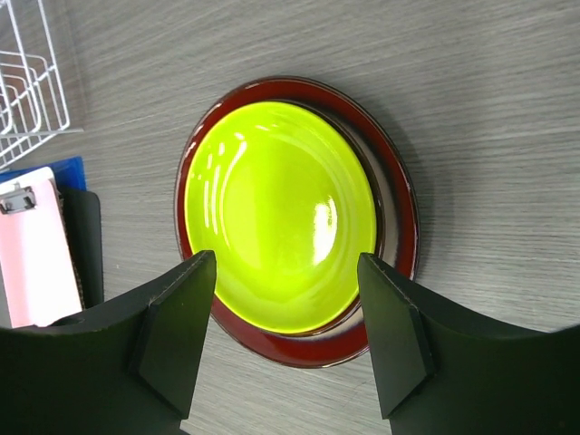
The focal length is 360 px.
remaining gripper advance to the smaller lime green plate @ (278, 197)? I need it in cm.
7.3 cm
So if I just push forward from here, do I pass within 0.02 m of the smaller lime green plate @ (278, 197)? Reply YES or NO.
NO
